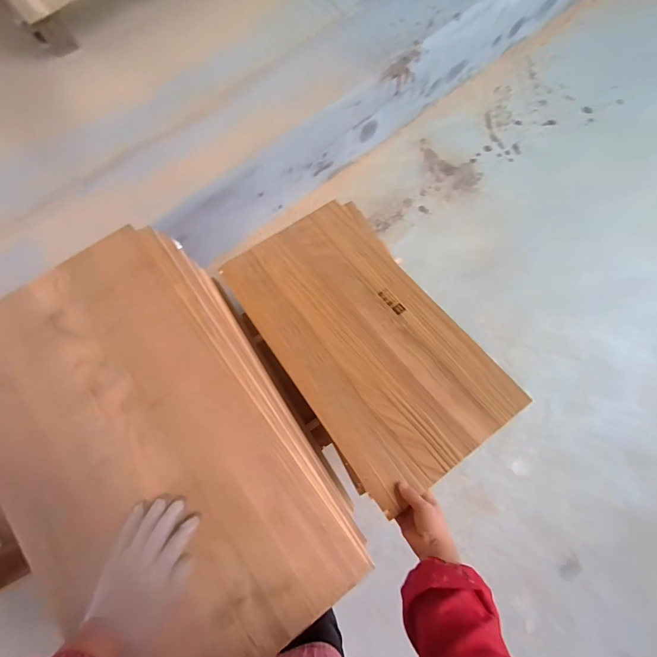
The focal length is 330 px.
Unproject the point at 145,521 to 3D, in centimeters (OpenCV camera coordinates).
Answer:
(-24.1, 25.5, 44.2)

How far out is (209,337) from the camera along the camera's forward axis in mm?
523

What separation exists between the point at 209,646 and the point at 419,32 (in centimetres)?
163.6

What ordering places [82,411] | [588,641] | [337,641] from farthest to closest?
[588,641] > [337,641] > [82,411]

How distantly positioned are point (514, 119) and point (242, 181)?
1243mm

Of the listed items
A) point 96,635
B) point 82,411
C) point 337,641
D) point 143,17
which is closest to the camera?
point 96,635

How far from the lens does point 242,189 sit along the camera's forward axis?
1.15 m

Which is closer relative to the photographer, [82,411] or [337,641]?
[82,411]

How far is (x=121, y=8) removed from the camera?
3.654 feet

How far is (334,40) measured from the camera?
1.18 metres

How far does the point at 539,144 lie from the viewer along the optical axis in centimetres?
148.9

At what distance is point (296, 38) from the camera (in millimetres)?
1199

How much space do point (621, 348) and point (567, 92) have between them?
114.3 cm

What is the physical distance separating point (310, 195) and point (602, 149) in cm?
127.3

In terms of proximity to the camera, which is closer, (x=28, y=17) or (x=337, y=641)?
(x=337, y=641)

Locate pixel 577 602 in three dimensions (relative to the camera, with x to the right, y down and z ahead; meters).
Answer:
(0.751, 0.828, 1.010)

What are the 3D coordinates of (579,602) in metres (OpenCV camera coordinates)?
(0.759, 0.827, 1.012)

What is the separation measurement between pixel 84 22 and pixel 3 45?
0.875ft

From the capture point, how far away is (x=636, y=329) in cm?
133.6

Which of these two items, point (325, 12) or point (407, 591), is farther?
point (325, 12)

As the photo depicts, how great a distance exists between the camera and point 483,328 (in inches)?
52.05

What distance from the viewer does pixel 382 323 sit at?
71.7cm

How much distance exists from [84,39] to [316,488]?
158.7 centimetres
